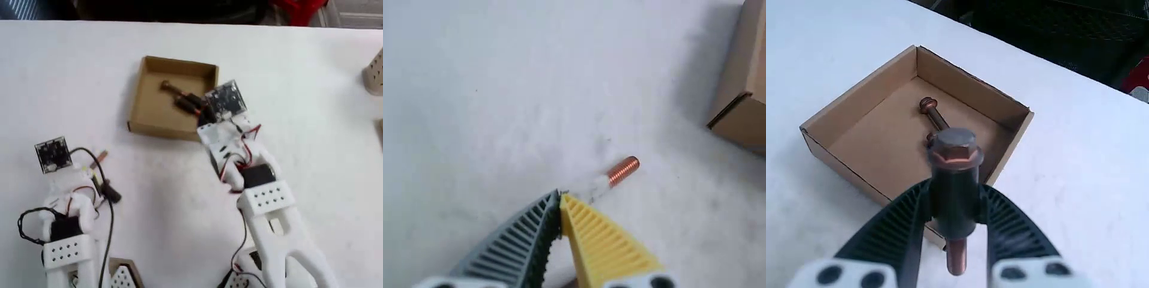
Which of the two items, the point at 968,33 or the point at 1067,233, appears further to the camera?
the point at 968,33

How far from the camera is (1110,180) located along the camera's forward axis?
12.11 inches

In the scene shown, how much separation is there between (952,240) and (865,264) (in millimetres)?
60

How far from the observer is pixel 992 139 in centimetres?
29.8

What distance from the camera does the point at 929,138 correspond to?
0.280 metres

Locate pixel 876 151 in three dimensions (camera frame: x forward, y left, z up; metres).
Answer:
(0.268, 0.085, -0.007)

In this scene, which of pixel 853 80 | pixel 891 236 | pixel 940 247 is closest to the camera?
pixel 891 236

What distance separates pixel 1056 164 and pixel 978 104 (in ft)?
0.363

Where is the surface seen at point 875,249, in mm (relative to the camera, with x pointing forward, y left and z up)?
(86, 28, -33)

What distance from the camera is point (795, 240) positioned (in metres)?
0.213

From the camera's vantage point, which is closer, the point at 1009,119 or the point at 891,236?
the point at 891,236

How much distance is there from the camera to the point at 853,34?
36.7 cm

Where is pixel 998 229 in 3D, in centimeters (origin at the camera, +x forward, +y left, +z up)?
(9.6, -1.3, -3.0)

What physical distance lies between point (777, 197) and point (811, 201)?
28 mm

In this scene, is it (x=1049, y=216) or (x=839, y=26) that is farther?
(x=839, y=26)

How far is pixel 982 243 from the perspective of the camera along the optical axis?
0.237 m

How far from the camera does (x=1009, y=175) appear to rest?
28.2 centimetres

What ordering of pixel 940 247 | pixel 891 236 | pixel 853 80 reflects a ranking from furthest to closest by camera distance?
1. pixel 853 80
2. pixel 940 247
3. pixel 891 236

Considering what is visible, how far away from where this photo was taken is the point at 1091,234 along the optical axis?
265 mm

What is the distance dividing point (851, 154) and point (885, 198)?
72 millimetres

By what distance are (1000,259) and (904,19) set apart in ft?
1.328

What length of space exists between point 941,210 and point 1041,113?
10.25 inches

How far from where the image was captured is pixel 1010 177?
281 millimetres
